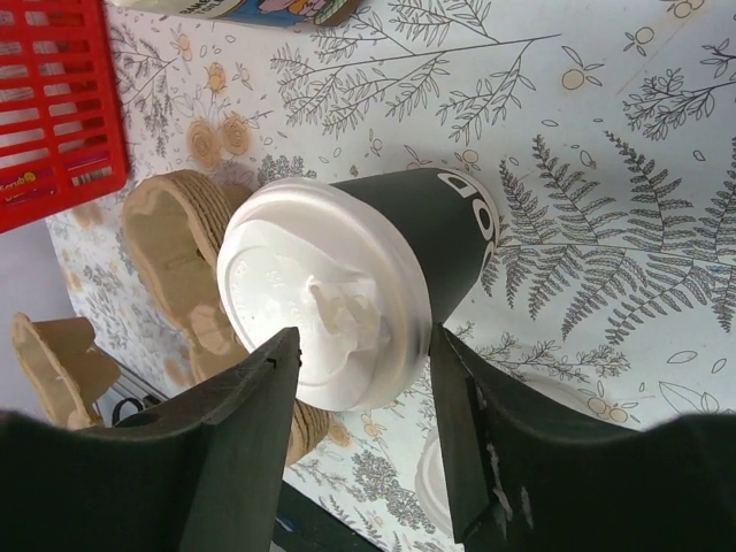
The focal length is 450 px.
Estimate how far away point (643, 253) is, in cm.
19.5
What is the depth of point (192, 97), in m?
0.33
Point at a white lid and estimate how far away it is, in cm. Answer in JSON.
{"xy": [313, 259], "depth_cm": 14.1}
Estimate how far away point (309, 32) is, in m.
0.25
